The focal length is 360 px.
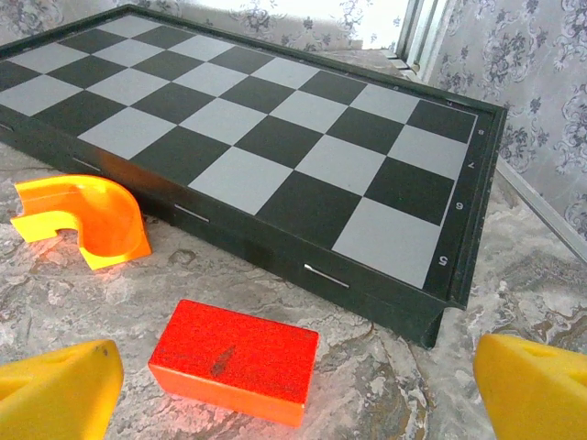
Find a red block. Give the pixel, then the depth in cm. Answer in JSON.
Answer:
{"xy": [234, 357], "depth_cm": 13.4}

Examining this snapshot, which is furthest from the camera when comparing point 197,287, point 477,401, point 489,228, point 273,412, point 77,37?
point 77,37

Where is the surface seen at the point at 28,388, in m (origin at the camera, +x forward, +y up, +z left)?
(0.068, -0.032, 0.051)

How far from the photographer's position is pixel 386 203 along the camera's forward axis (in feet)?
0.591

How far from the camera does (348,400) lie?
0.154m

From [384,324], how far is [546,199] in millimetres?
249

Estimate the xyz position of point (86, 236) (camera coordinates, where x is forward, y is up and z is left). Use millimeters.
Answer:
(187, -8, 110)

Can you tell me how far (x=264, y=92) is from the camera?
0.249 m

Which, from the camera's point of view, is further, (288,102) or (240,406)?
(288,102)

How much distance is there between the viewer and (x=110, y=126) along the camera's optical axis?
0.211 m

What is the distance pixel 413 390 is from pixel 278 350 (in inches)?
2.68

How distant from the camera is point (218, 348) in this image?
0.447ft

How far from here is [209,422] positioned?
145mm

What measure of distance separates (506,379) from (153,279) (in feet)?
0.535

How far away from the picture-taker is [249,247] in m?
0.185

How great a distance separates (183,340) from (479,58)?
0.407 meters

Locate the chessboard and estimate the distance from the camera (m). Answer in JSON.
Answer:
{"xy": [275, 137], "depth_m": 0.213}

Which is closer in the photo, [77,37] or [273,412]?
[273,412]

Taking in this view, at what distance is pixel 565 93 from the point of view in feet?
0.973
